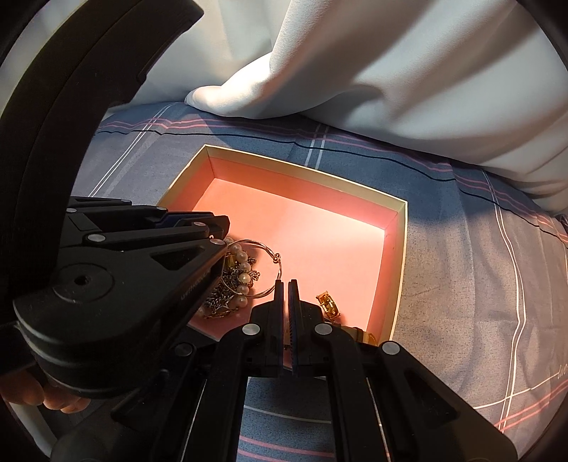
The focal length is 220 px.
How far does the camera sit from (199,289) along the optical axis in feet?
0.25

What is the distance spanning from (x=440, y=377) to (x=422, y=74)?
0.26m

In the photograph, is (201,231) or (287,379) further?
(287,379)

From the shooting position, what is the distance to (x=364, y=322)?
162 millimetres

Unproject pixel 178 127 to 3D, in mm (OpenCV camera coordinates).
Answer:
(-176, -172, 309)

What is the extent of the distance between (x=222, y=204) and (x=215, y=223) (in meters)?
0.08

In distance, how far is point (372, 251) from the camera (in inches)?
7.65

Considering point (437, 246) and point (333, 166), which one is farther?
point (333, 166)

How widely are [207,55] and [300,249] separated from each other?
1.027ft

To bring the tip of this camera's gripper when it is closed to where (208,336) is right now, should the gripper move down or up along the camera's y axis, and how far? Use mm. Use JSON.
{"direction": "down", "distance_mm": 46}

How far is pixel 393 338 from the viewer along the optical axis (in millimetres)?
148

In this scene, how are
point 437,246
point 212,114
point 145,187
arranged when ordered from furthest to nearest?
point 212,114, point 145,187, point 437,246

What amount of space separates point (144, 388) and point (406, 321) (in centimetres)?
18.8

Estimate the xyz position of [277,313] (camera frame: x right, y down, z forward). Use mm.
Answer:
(-3, 37, 94)

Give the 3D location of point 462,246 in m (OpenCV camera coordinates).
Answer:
(0.196, 0.018, 0.180)

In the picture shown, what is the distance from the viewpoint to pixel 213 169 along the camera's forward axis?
22.4 cm

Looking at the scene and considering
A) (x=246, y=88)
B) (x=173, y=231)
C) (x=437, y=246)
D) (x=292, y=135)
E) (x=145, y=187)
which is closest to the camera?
(x=173, y=231)

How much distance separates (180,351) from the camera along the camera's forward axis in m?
0.06

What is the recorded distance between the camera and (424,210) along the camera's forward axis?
213mm

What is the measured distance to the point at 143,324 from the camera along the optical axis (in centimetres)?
3.6

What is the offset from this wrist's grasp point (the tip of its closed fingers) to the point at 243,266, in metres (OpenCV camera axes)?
(-0.033, -0.007, 0.046)

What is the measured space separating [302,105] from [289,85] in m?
0.05

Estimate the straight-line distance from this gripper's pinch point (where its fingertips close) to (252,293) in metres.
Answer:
0.06

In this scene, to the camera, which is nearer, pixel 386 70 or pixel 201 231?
pixel 201 231

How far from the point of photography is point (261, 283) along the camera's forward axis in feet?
0.59

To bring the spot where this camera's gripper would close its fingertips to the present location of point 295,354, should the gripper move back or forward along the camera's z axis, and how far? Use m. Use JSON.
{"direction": "back", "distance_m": 0.057}

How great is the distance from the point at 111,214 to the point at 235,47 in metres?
0.30
